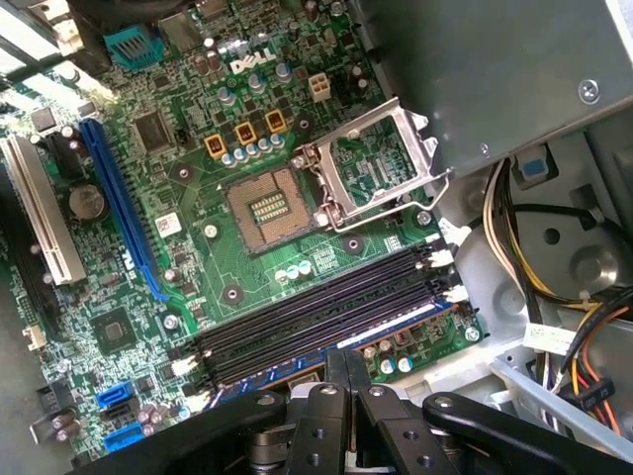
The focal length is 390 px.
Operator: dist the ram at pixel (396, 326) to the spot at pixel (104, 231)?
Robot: 7 in
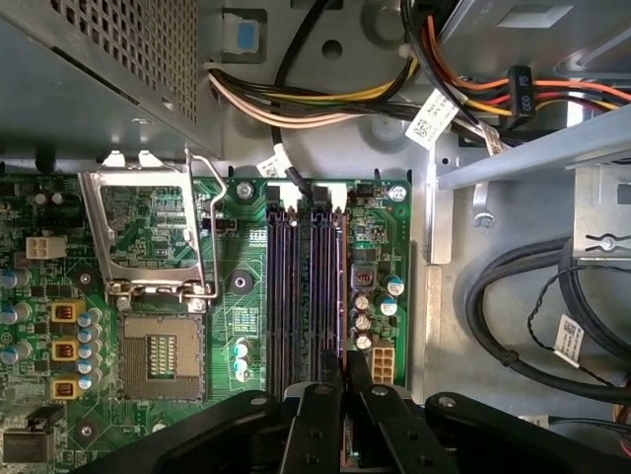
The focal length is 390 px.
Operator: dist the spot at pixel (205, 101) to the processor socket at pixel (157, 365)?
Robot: 5 in
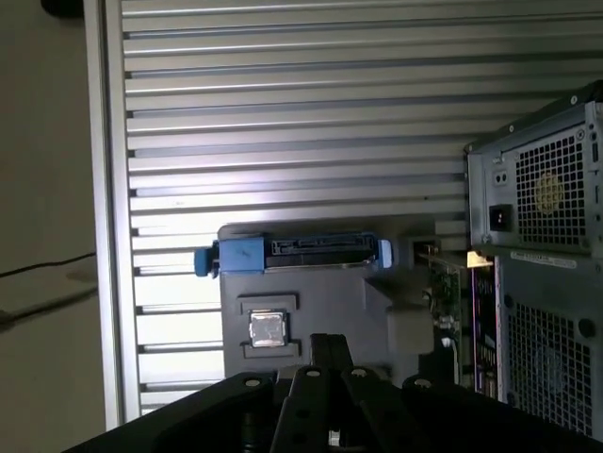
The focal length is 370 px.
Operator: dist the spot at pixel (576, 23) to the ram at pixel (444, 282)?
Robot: 12 in
